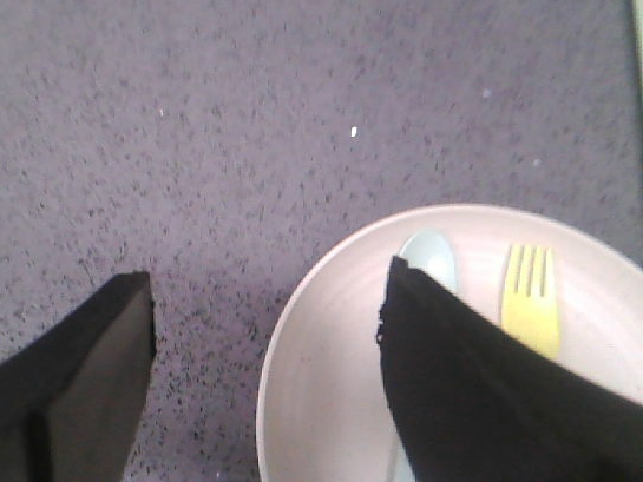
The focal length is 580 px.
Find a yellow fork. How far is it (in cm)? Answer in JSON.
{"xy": [529, 298], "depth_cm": 28.2}
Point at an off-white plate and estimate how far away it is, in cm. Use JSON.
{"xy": [325, 420], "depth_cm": 26.3}
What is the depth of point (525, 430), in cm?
6.7
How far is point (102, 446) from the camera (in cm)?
8.7
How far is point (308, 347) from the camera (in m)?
0.276
